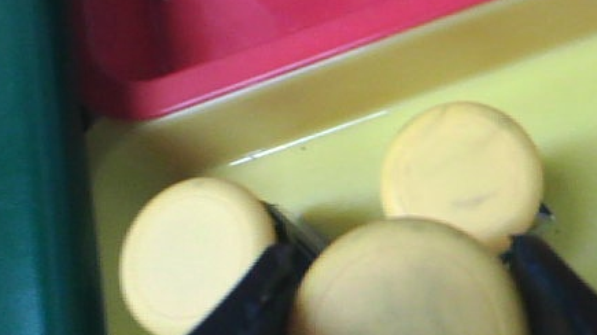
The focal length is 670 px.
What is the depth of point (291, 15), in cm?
26.6
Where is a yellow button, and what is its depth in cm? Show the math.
Pixel: (196, 238)
Edge pixels: (129, 306), (246, 190)
Size in pixels = √((246 − 129)² + (306 − 190)²) = 165 px
Physical size ≈ 3.8 cm
Distance = focal length × physical size / size in pixels = 670 × 3.8 / 165 = 15.4 cm
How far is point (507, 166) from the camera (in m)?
0.155
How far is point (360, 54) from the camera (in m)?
0.224
